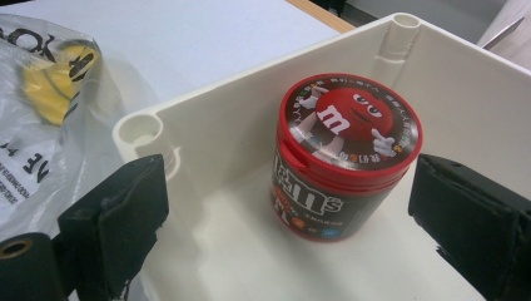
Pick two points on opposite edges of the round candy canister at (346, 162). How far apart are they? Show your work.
True size ~ 8.8 cm
Edges: (339, 238), (355, 76)
Size in pixels = sqrt((355 - 339)**2 + (238 - 76)**2) = 163 px
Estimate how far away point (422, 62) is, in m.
0.181
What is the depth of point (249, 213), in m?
0.171
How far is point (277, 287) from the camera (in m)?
0.147
